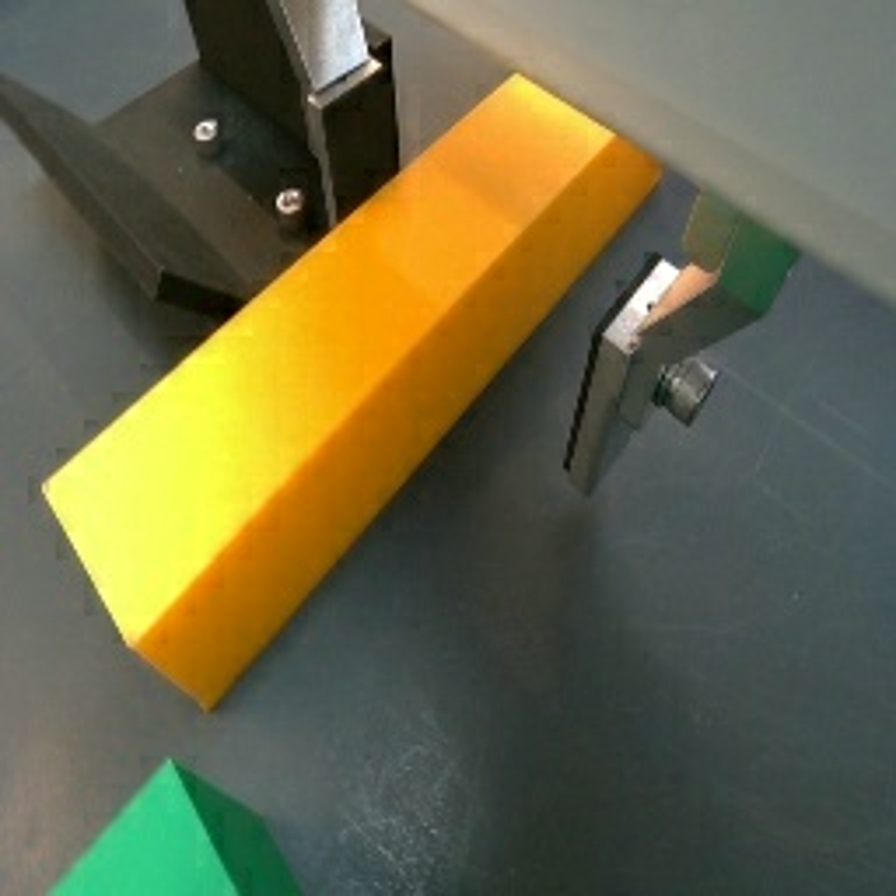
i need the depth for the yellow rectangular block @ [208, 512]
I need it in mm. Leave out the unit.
108
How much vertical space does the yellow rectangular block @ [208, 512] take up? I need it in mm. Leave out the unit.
37
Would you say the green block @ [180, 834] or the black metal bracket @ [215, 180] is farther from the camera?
black metal bracket
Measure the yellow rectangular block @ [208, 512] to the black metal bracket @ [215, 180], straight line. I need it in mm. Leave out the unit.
131
